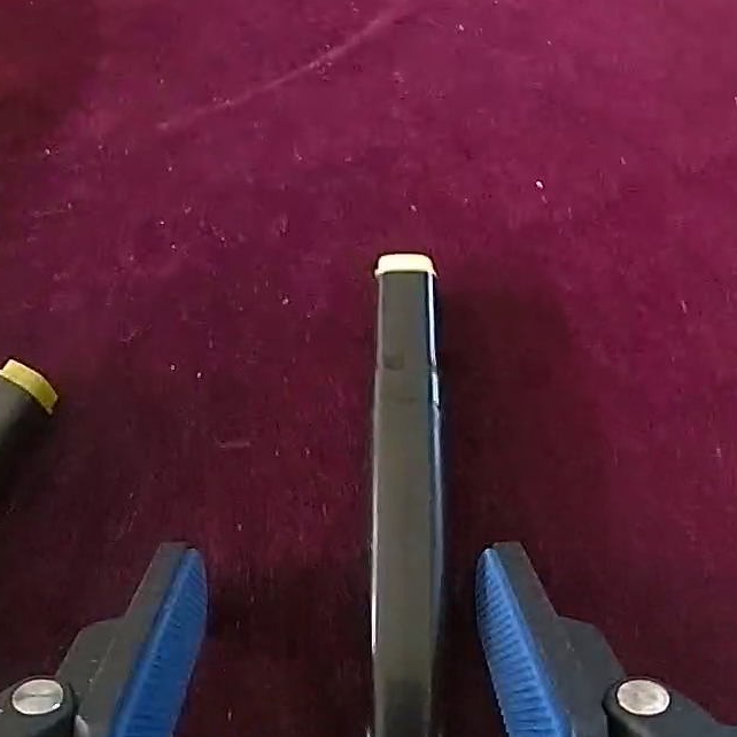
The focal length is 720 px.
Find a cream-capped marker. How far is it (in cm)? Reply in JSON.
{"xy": [404, 620], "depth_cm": 11.6}
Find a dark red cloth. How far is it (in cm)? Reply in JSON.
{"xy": [603, 115], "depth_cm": 19.7}
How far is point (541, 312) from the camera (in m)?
0.163
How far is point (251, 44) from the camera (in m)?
0.225
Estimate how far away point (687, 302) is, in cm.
16.2
